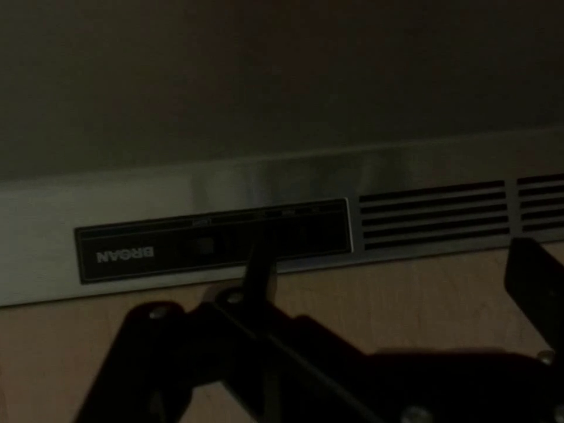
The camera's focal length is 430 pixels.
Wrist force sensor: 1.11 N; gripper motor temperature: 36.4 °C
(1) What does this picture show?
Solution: A dim, upside-down view of a metallic appliance panel with a black control strip and vent slots, with dark gripper parts in front of it.
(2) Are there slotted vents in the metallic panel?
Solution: Yes, there are.
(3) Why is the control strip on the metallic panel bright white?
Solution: It isn't white; it's black.
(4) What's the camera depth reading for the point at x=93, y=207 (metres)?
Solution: 0.233
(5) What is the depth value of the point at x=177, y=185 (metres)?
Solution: 0.231
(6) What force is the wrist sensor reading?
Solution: 1.11 N
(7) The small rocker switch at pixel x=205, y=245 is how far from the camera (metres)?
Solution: 0.233
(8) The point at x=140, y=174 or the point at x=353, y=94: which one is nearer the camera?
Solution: point at x=353, y=94
